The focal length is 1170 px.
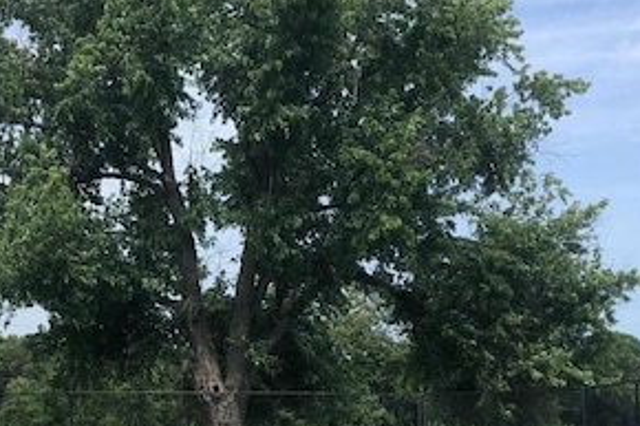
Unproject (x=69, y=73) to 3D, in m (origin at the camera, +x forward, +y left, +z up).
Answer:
(32.81, 7.06, 3.94)

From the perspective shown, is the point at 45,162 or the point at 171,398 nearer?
the point at 45,162

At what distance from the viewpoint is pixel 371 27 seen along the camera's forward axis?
3547cm

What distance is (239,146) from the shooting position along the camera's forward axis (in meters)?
34.3

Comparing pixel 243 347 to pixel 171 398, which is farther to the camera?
pixel 171 398

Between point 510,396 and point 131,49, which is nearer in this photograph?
point 131,49

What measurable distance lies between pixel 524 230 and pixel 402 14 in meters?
7.86

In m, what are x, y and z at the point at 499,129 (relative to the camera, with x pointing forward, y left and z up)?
(36.94, -5.46, 2.55)

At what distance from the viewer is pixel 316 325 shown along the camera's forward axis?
1558 inches

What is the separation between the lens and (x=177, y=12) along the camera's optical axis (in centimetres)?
3157

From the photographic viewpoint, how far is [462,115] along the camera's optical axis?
1454 inches

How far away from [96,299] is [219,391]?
4.62 m

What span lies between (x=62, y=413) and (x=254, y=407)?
6228 millimetres

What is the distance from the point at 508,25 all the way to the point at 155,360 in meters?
15.2

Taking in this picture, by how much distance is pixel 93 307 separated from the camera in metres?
33.1

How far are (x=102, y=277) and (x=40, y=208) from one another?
279 centimetres

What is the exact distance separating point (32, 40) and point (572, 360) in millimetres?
20908

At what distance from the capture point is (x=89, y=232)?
108 feet

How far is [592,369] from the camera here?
4179cm

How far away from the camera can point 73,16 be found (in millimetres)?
35362

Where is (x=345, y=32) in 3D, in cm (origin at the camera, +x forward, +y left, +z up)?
(3318, -67, 502)
